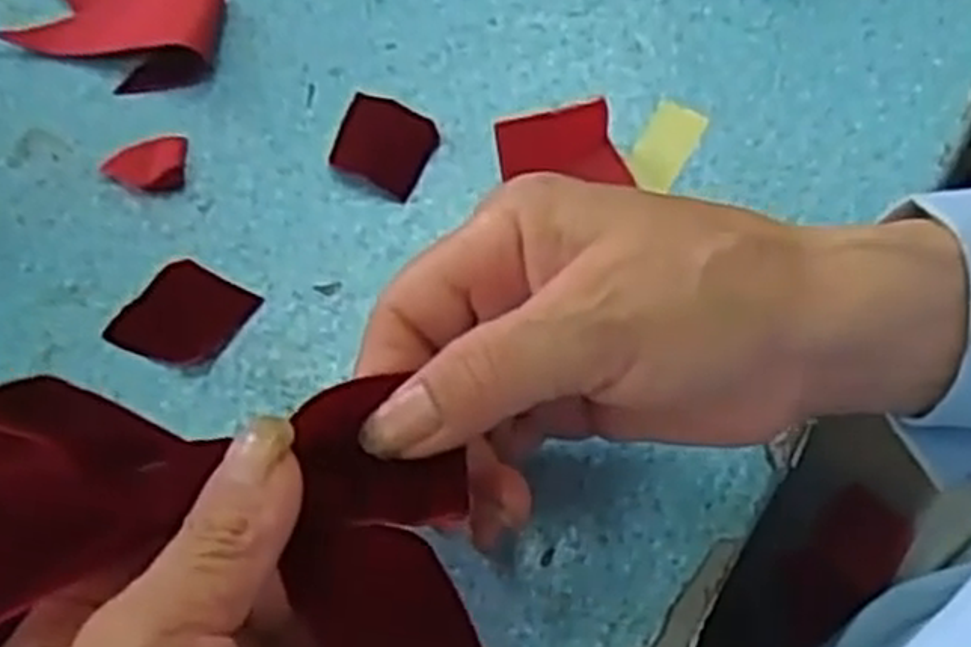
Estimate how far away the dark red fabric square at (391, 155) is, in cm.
37.2
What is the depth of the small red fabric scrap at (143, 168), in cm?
37.0
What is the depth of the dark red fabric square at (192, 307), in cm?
34.6
